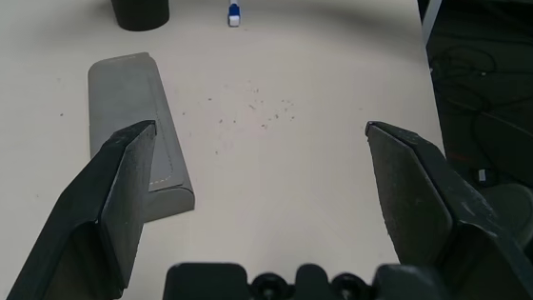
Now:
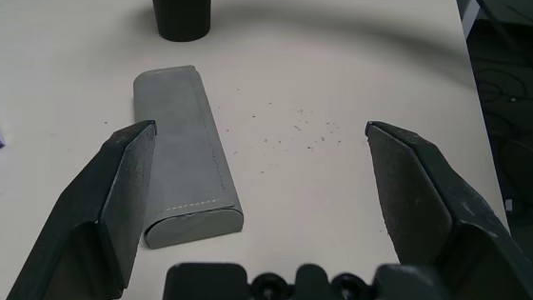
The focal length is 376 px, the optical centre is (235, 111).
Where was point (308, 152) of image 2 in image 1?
[262, 130]
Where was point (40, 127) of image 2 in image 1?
out of view
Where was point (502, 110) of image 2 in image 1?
[473, 84]
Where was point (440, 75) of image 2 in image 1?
[393, 49]
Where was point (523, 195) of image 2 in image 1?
[494, 165]
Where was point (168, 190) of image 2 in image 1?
hidden
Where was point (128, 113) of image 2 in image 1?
[84, 104]
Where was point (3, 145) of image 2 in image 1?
out of view
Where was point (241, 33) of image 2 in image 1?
[200, 19]
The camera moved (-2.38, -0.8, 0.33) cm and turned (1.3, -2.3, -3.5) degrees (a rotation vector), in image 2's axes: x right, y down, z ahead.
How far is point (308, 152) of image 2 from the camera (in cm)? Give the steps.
In image 1: (262, 130)
Lens distortion: small
Without the rotation = (262, 130) rotated by (-1.3, 2.3, 3.5) degrees = (276, 141)
Shift in x = 276 - 308 = -32 px
Pixels from centre = 276 - 235 = 41 px
Depth = (focal length × move right - pixels from centre × move ahead) / shift = (376 × (-2.38) - 41 × 0.33) / (-32) = (-894.88 - 13.53) / (-32) = -908.41 / (-32) = 28.4 cm
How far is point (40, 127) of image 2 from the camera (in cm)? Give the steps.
In image 1: out of view, so can't triangulate
Depth ≈ 30.6 cm
